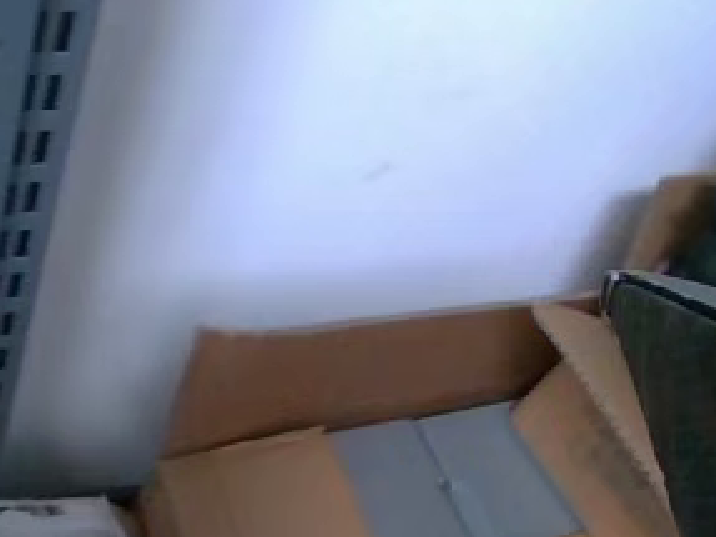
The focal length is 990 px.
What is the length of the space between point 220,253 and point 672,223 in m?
0.422

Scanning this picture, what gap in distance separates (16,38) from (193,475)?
566 millimetres

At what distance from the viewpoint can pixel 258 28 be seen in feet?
1.797

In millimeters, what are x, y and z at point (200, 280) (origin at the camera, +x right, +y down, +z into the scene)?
(-113, 9, 695)

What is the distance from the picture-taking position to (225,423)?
83.8cm

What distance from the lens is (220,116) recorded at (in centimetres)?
58.9

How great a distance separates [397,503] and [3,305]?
0.531 meters

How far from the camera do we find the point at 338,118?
64.2 centimetres

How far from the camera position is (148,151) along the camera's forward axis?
1.907ft

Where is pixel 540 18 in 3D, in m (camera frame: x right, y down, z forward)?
(0.115, -0.162, 0.661)

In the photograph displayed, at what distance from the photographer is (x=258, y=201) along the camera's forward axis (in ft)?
2.192

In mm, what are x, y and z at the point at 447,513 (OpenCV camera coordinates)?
(76, 219, 920)

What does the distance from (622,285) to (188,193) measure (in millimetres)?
537

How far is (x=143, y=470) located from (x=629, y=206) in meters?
0.472

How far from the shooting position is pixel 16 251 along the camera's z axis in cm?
42.2

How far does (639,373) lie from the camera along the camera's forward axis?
0.109 meters

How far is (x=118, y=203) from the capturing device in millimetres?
603
